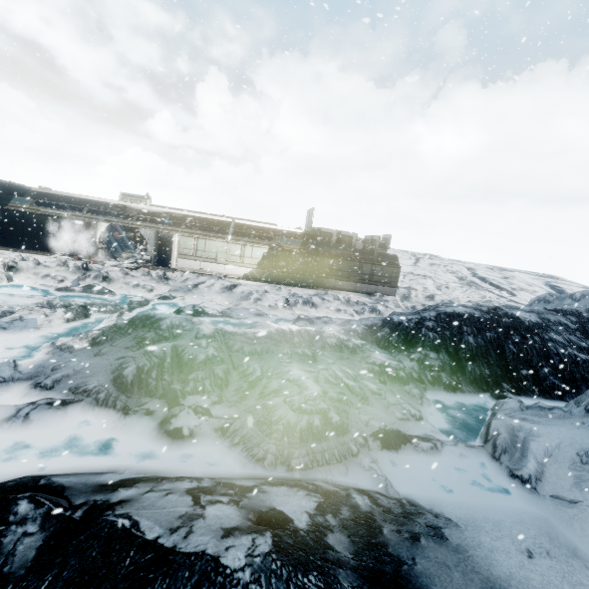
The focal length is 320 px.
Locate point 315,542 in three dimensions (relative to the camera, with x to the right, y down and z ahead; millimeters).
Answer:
(264, 3149, 4054)

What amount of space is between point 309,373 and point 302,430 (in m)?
2.61

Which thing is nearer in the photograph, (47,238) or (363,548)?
(363,548)

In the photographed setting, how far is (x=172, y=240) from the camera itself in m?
24.3

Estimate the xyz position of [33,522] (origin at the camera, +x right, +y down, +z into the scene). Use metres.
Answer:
(-3.30, 2.88, 4.00)

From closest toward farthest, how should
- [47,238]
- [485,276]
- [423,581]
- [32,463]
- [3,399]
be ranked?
[423,581], [32,463], [3,399], [47,238], [485,276]

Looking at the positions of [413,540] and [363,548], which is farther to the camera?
[413,540]

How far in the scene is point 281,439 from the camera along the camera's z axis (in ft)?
22.8

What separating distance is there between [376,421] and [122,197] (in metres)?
29.2

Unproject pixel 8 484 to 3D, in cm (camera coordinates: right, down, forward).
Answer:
(-434, 289, 481)

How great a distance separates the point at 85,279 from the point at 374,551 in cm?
2089

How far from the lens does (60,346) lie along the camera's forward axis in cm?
1025

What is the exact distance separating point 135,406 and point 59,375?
8.15 ft

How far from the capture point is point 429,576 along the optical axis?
4.38m

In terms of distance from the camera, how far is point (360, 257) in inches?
1052

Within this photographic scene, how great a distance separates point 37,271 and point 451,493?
22.9 meters

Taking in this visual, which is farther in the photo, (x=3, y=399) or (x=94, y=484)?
(x=3, y=399)

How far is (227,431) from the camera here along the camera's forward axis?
7.30m

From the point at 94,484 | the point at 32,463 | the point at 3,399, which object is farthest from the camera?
the point at 3,399

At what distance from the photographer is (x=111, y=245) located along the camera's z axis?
31904mm

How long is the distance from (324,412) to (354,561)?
11.9 ft

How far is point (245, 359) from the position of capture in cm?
965

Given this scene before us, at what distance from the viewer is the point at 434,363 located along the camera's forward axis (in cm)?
1280
